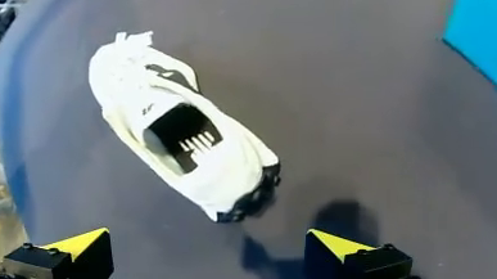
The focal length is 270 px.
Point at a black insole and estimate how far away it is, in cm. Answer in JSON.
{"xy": [184, 122], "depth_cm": 27.8}
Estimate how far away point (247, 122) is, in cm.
29.8
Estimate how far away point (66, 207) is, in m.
0.372
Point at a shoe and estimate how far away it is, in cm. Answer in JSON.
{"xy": [198, 148], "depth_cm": 26.6}
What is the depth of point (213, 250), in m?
0.276
